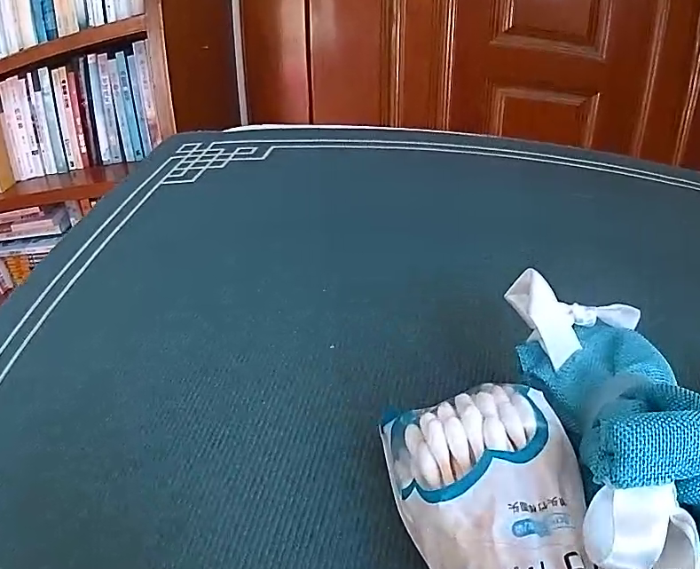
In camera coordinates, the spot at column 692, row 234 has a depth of 298 mm.
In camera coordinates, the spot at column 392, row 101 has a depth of 890 mm.
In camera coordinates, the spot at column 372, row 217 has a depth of 312 mm.
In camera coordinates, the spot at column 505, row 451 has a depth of 125 mm.
